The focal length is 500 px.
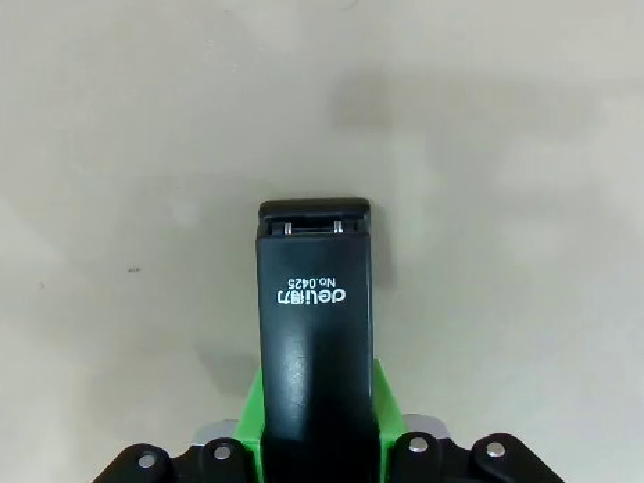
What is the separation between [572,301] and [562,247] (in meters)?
0.021

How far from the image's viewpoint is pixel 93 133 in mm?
145

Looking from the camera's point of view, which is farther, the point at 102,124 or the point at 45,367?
the point at 45,367

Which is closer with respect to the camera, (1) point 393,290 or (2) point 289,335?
(2) point 289,335

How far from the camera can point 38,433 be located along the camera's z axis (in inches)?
7.33

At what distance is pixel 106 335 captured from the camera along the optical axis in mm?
168

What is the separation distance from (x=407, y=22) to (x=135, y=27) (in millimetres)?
80

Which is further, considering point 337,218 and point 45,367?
point 45,367

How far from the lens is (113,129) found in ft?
0.474

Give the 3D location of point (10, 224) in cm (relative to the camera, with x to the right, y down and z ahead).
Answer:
(-11.0, -0.7, 15.5)

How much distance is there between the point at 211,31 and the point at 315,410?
106 mm

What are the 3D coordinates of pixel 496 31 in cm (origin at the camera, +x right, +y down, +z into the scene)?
(5.1, -6.1, 13.3)

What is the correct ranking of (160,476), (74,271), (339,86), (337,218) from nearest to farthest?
(160,476), (337,218), (339,86), (74,271)

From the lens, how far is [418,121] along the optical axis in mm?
142

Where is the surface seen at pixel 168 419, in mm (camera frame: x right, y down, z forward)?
(-59, 68, 179)

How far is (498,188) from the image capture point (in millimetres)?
148

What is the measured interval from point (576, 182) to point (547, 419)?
0.093 m

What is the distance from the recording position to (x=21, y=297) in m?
0.165

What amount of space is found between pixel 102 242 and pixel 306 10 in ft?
0.320

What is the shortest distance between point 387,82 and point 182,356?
113 mm

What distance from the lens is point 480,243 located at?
0.503 ft

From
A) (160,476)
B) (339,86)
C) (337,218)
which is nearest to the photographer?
(160,476)

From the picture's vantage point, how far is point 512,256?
0.154 m
